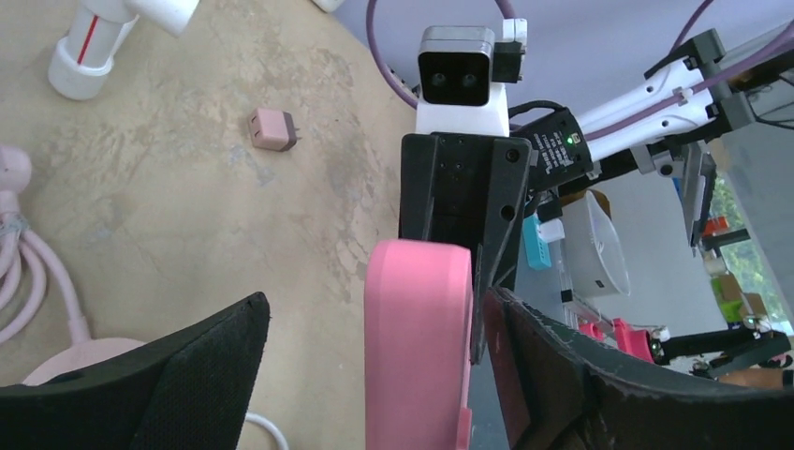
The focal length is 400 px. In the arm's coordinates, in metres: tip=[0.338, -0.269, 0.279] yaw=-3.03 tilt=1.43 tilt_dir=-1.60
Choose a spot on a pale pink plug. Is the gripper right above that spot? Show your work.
Pale pink plug: at (272, 126)
Going straight down, the gripper lands at: (155, 382)
Offset right in the image: about 0.035 m
Offset up in the image: about 0.274 m
Image right, in the arm's axes = (cos(yaw), sin(yaw)) = (cos(-3.03), sin(-3.03)) = (-0.994, -0.111)
Image up, in the arm's axes = (-sin(yaw), cos(yaw)) = (0.111, -0.994)
Move = offset right * image right + offset up * image up = 0.035 * (-0.994, -0.111) + 0.274 * (0.111, -0.994) = (-0.004, -0.276) m
New position = tip + move = (0.338, -0.269) + (-0.004, -0.276) = (0.334, -0.545) m
Length of the move = sqrt((-0.004)^2 + (-0.276)^2) = 0.276 m
Lined up (within 0.02 m)? 0.276 >= 0.02, so no
